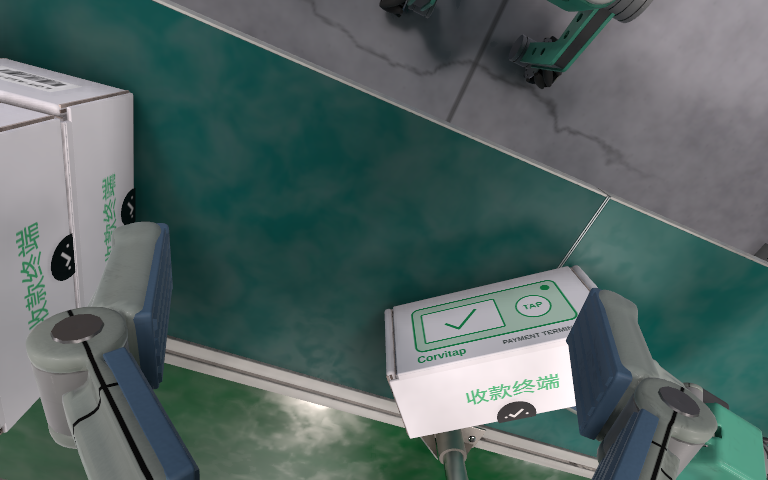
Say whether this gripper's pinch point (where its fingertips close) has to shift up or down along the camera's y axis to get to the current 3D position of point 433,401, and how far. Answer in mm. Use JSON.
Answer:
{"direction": "down", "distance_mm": 129}

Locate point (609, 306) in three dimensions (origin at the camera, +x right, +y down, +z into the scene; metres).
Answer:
(0.066, 0.019, 0.117)

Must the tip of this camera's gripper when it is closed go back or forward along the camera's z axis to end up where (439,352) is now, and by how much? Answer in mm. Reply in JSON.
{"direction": "forward", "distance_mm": 226}

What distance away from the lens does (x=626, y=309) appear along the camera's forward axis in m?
0.117

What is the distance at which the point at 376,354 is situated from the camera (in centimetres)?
45.9

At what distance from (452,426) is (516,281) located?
15.3 centimetres

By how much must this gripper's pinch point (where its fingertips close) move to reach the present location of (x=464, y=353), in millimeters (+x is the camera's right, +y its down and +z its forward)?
(68, 82, 217)

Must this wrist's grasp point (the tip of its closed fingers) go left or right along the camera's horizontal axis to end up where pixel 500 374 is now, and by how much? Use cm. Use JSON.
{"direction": "right", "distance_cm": 9.9}

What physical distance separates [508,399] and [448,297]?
0.363 feet

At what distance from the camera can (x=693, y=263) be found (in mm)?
412

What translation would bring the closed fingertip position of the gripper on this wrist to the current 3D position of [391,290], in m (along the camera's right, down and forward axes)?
(0.008, 0.038, 0.294)

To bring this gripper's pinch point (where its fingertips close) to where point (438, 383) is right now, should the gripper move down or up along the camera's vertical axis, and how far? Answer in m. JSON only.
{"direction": "down", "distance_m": 0.109}

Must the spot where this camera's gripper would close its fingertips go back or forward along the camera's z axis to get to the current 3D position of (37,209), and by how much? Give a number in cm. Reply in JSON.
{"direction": "forward", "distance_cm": 12.8}

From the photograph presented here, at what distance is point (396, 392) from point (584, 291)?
0.639 feet

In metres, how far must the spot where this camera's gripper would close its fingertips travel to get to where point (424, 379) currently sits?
0.245

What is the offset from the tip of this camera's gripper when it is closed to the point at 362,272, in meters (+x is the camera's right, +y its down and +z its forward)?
(-0.022, 0.018, 0.284)

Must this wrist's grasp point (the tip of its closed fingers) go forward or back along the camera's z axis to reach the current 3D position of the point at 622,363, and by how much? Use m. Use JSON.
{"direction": "back", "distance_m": 0.031}

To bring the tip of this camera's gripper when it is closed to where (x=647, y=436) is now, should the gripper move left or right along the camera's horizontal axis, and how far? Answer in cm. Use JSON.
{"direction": "right", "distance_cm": 5.0}

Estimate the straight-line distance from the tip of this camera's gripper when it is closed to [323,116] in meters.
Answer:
0.250

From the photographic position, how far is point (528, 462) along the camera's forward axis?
55.1 cm
